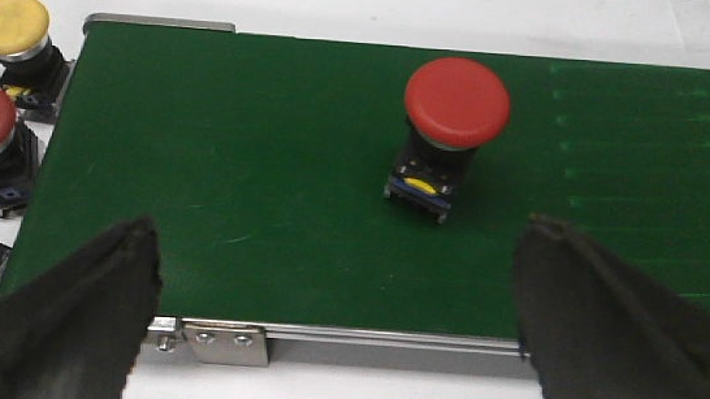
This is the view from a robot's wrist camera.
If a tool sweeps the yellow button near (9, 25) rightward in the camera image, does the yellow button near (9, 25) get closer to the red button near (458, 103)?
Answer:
yes
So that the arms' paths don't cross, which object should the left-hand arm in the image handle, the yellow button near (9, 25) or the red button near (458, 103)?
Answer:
the yellow button
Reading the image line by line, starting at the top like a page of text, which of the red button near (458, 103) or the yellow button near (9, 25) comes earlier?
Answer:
the yellow button
